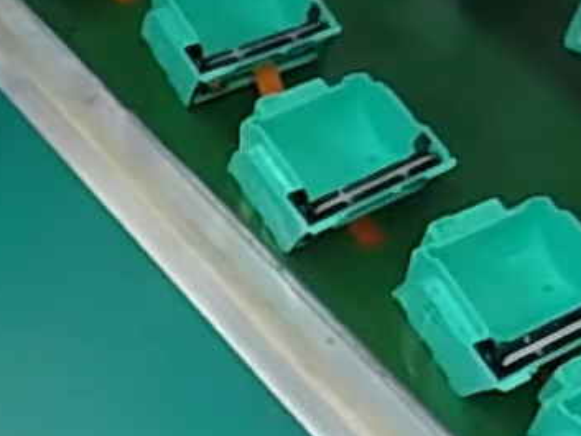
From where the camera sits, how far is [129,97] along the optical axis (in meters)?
0.548

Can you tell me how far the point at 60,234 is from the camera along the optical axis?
0.486 metres

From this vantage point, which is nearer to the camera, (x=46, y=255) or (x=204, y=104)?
(x=46, y=255)

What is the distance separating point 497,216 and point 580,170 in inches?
3.48

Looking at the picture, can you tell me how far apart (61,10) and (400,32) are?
0.564 feet

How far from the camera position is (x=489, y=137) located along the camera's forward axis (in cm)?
53.7

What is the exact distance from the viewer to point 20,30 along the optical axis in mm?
550

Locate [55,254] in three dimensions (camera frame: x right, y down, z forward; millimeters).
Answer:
(-98, 15, 480)

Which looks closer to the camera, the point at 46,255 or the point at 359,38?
the point at 46,255

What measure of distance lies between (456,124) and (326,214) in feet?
0.365

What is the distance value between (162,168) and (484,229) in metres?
0.146

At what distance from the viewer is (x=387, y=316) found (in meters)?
0.472

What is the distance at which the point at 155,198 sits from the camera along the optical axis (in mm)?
497

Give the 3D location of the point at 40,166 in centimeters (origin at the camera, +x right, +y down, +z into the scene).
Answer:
(-11.1, -2.3, 50.7)

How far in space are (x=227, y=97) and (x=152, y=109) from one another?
37 millimetres

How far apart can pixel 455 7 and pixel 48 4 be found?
210 millimetres

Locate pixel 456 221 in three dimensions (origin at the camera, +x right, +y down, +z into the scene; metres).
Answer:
(0.068, 0.001, 0.466)

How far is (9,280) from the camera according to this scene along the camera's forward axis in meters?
0.473

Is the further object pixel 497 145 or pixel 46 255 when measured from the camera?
pixel 497 145

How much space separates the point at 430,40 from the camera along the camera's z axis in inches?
22.14

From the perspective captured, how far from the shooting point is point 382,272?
0.486 m
